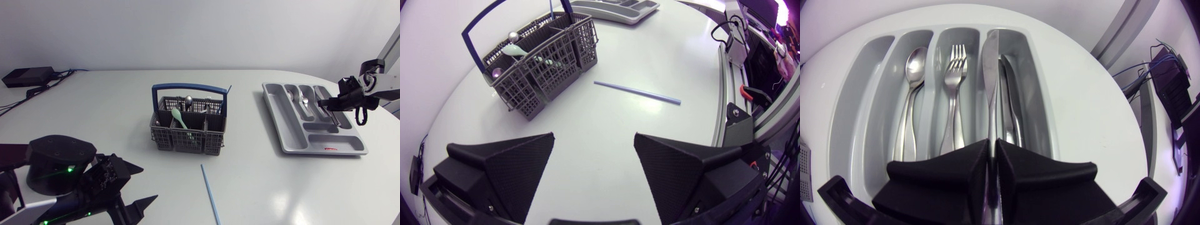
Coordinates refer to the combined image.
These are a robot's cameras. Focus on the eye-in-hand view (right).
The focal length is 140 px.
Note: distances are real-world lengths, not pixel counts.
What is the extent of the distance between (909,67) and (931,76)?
5.8 centimetres

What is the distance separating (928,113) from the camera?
14.7 centimetres

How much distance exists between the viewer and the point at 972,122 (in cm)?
16.2

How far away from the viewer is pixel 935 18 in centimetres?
28.1

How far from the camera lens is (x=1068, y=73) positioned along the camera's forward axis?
241 millimetres

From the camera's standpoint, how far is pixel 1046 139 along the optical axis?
127 millimetres

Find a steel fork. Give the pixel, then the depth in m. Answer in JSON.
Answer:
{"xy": [955, 74], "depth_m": 0.174}

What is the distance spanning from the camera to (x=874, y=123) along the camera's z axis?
4.57 inches

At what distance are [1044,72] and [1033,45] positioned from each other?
0.073 m

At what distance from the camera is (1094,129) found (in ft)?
0.629

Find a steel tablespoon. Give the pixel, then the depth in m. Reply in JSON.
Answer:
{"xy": [913, 81], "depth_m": 0.177}

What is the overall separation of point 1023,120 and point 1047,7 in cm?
43.6

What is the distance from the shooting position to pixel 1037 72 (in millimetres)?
153

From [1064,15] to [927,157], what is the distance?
0.578 m

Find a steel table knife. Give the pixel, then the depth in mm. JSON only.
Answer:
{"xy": [1011, 94], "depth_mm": 193}

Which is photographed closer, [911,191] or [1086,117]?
[911,191]

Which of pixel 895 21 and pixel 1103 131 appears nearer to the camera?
pixel 1103 131

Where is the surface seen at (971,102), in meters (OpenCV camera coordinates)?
(-0.028, -0.004, 0.175)

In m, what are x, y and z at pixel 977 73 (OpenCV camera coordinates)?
(-0.019, -0.037, 0.161)

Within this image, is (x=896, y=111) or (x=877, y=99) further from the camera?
(x=896, y=111)
